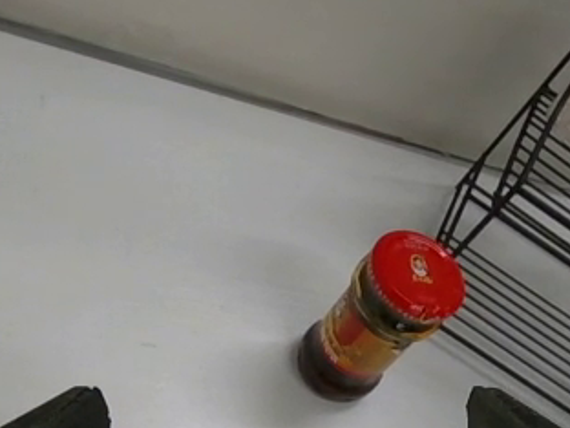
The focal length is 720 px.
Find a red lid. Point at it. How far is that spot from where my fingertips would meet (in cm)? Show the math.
Where the fingertips would meet: pixel (285, 401), depth ~ 14.9 cm
Red lid: pixel (415, 275), depth ~ 43.7 cm
Forward = object depth - fingertip depth = 43.7 - 14.9 = 28.8 cm
Right of the fingertips ~ 6.8 cm
Down from the fingertips ~ -4.5 cm
Total distance = sqrt(forward**2 + right**2 + down**2) = sqrt(28.8**2 + 6.8**2 + (-4.5)**2) = 29.9 cm
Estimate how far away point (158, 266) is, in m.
0.525
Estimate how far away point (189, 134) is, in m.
0.609
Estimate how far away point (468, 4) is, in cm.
62.7
